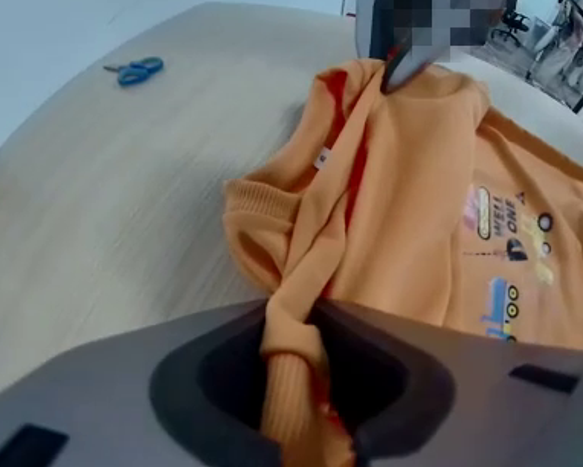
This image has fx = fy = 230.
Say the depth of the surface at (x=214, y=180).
around 18.0 cm

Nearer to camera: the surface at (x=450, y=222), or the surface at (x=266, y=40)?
the surface at (x=450, y=222)

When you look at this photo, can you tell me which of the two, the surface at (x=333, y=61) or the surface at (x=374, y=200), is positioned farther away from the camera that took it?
the surface at (x=333, y=61)

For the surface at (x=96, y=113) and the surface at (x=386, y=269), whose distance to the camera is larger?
the surface at (x=96, y=113)

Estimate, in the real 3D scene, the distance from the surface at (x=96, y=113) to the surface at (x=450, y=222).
around 39.3 cm

